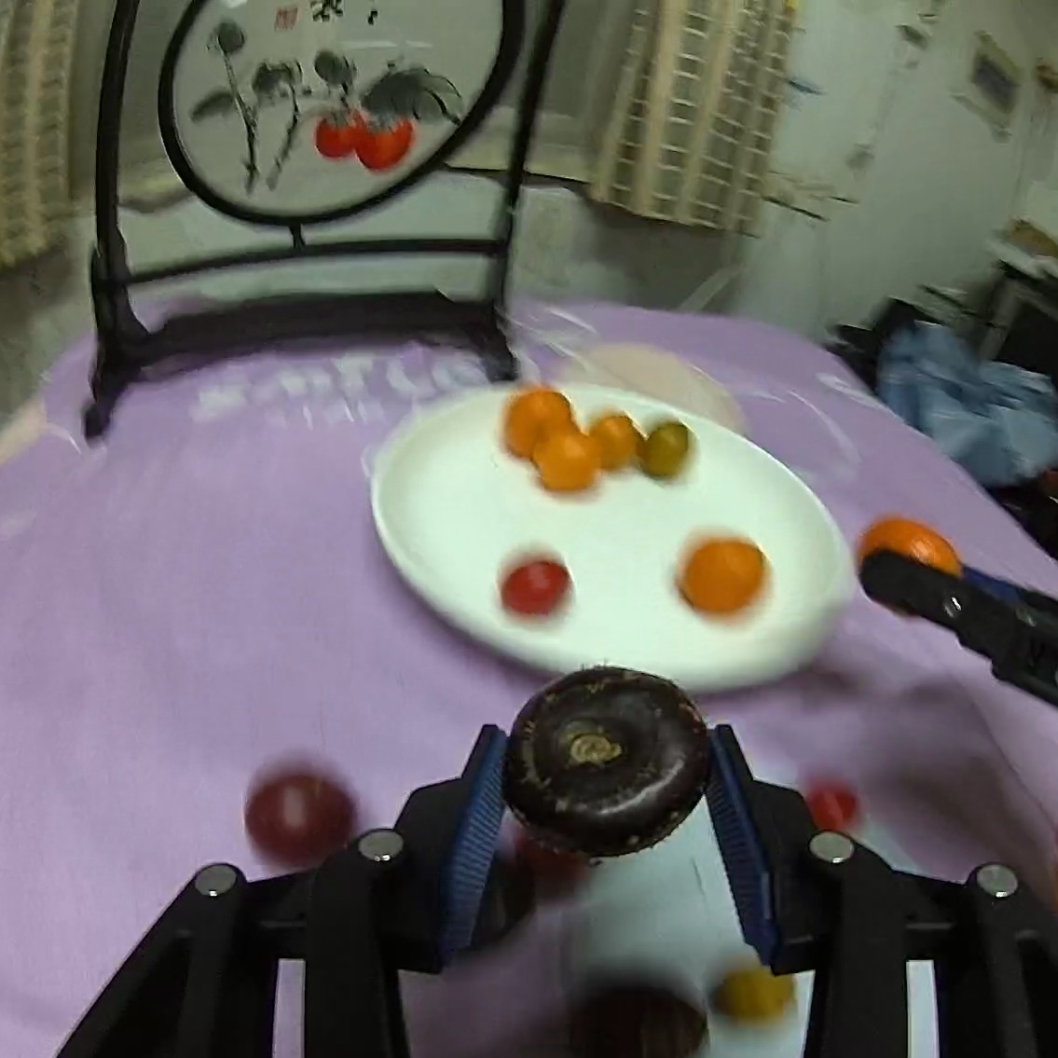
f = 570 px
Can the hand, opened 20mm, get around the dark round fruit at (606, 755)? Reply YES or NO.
NO
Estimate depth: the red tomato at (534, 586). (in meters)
approximately 0.232m
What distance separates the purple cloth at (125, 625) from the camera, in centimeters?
approximately 19.3cm
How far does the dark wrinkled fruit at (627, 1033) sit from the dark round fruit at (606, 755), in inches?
approximately 3.7in
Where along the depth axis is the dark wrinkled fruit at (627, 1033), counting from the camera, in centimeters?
approximately 12.5cm
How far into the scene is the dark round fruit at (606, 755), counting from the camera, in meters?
approximately 0.106m
